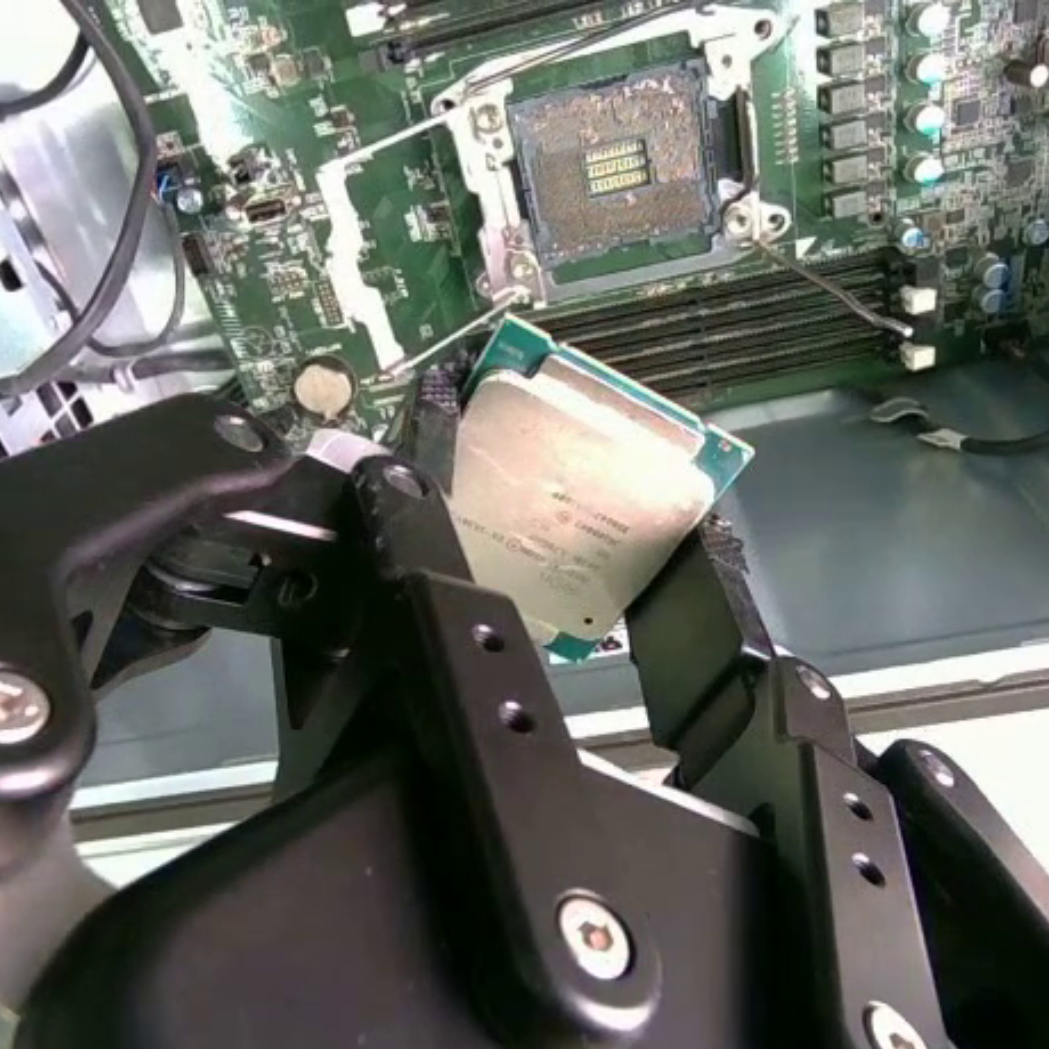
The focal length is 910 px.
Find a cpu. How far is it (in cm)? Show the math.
Position in the image: (578, 507)
Edges: (456, 419), (667, 560)
Size in pixels = √((667 - 456)² + (560 - 419)²) = 254 px
Actual size ≈ 4.2 cm
Distance from the camera = focal length · actual size / size in pixels = 910 · 4.2 / 254 = 15.0 cm
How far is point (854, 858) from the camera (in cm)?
8.7
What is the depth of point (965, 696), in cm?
20.1
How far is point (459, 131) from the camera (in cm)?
26.7
